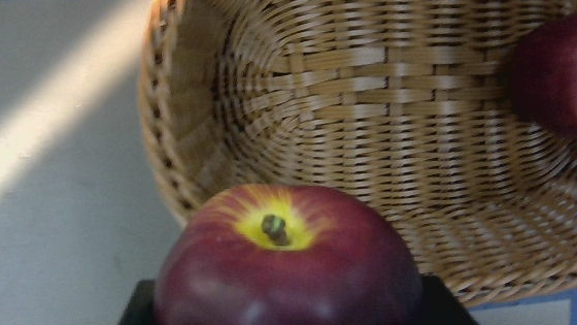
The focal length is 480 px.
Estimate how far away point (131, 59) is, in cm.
30.3
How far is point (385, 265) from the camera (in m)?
0.131
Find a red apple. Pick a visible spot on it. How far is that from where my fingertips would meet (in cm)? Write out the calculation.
Where the fingertips would meet: at (285, 294), depth ≈ 16.0 cm
Red apple: at (281, 277), depth ≈ 12.3 cm
Ahead = object depth - fingertip depth = 12.3 - 16.0 = -3.7 cm
Right of the fingertips ≈ -0.4 cm
Down from the fingertips ≈ -1.8 cm
Distance = √(ahead² + right² + down²) = √((-3.7)² + (-0.4)² + (-1.8)²) = 4.1 cm
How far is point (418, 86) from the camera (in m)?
0.317
